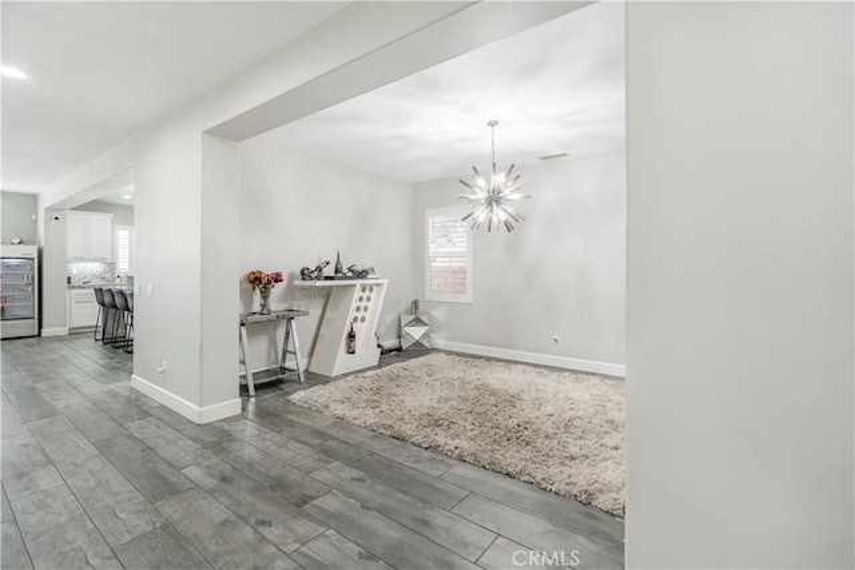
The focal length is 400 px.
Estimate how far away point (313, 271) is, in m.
5.020
